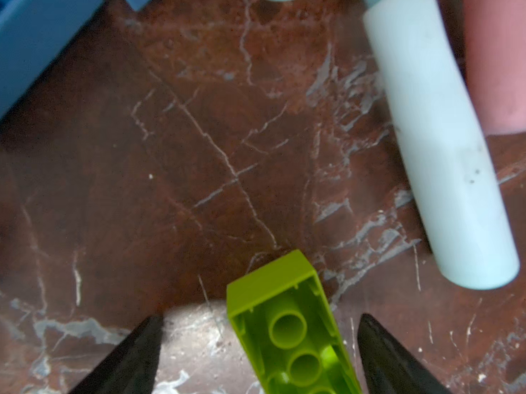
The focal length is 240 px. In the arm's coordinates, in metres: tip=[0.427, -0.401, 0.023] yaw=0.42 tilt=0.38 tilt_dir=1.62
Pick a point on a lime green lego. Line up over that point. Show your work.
Lime green lego: at (292, 336)
Where the gripper would land: (256, 331)
Offset right in the picture ~ 0.010 m
Offset up in the picture ~ 0.006 m, ignoring height (the point only appears below the landing spot because of the viewpoint)
Picture right, in the arm's axes = (cos(yaw), sin(yaw)) = (cos(0.42), sin(0.42)) = (0.913, 0.408)
Picture up, in the arm's axes = (-sin(yaw), cos(yaw)) = (-0.408, 0.913)
Move = offset right * picture right + offset up * picture up = 0.010 * (0.913, 0.408) + 0.006 * (-0.408, 0.913) = (0.007, 0.010) m
New position = tip + move = (0.427, -0.401) + (0.007, 0.010) = (0.434, -0.391) m
Length of the move = sqrt(0.007**2 + 0.010**2) = 0.012 m
Lined up before the move (within 0.02 m)? 0.012 < 0.02, so yes
